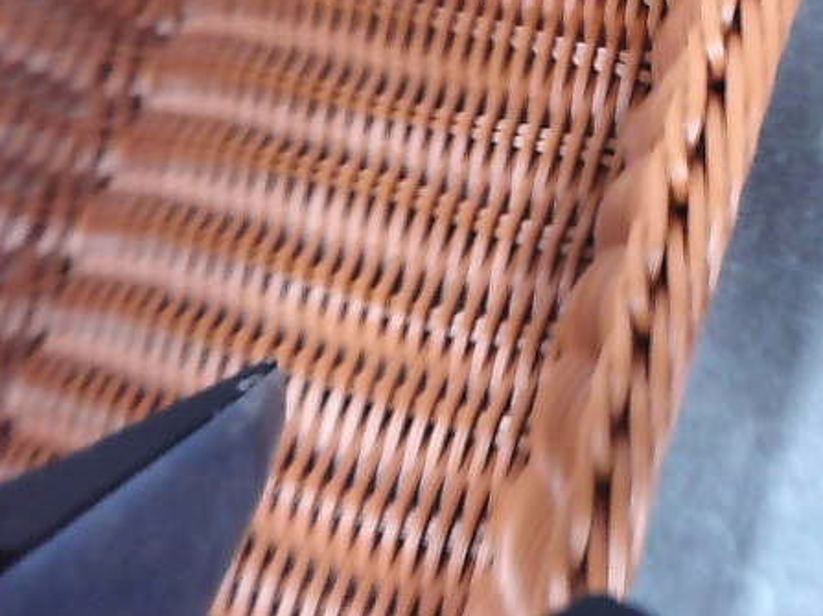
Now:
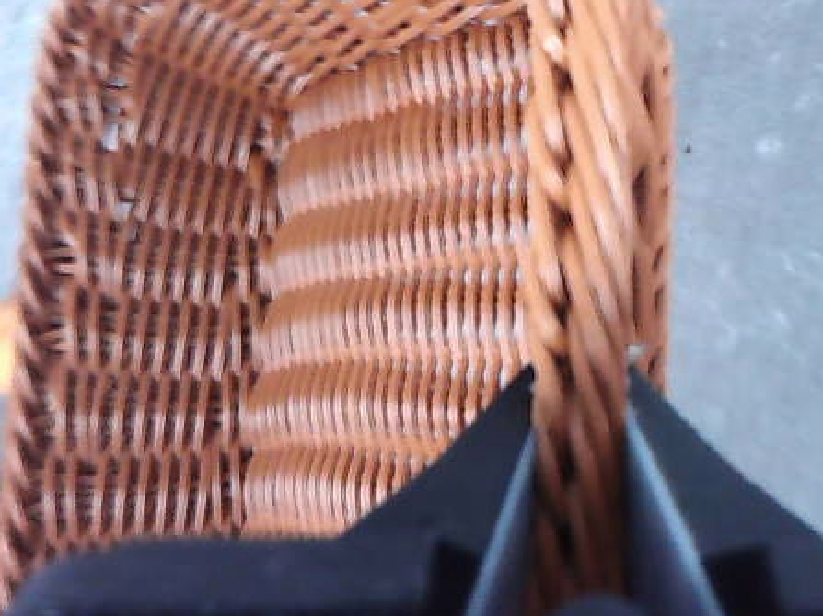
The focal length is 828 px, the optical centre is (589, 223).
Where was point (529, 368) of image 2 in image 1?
moved
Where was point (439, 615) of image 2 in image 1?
on the gripper
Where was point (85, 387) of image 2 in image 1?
out of view
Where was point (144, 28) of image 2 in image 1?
out of view
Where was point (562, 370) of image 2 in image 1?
moved
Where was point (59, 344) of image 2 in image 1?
out of view
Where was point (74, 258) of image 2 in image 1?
out of view
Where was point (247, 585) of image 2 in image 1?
on the gripper
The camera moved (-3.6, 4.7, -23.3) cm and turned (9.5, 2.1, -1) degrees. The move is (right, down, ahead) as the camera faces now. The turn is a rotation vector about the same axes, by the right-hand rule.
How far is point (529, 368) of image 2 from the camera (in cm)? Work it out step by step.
Same point in image 1: it moved, so can't triangulate
Depth by eye ~ 12.4 cm
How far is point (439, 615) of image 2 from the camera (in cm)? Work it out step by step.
Same point in image 1: it moves with the camera, so can't triangulate
Depth by eye ~ 6.7 cm
